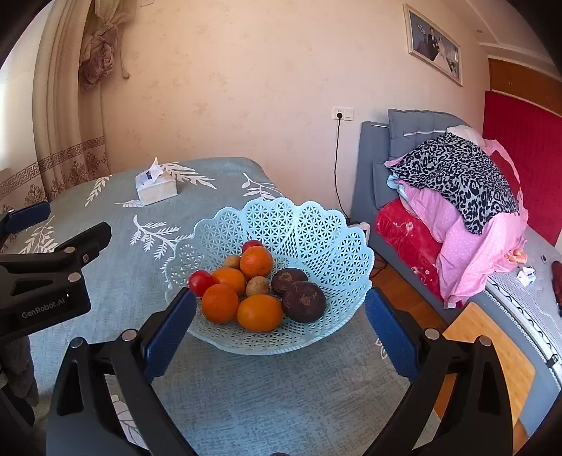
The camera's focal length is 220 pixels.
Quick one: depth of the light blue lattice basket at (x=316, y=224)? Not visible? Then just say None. 11.2in.
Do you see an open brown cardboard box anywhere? No.
